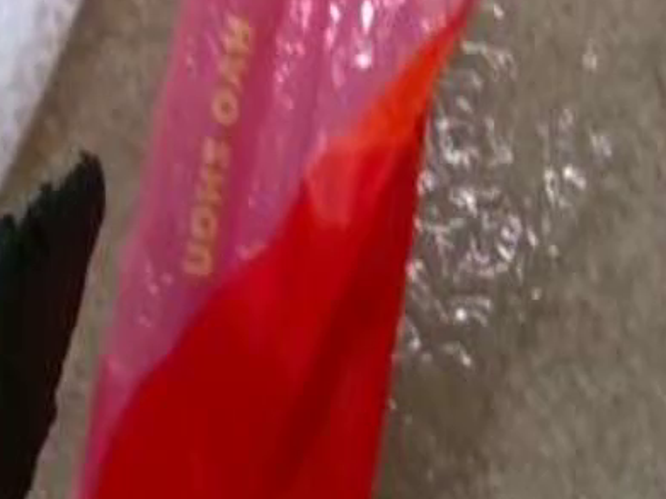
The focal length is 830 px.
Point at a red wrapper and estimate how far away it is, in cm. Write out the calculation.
Pixel: (280, 309)
Opposite edges: (153, 127), (419, 186)
Apparent size = √((419 − 153)² + (186 − 127)²) = 272 px
True size ≈ 4.4 cm
Distance from the camera = focal length × true size ÷ apparent size = 830 × 4.4 ÷ 272 = 13.4 cm
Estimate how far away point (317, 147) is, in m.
0.130
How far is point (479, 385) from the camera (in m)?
0.164
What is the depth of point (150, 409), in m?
0.130
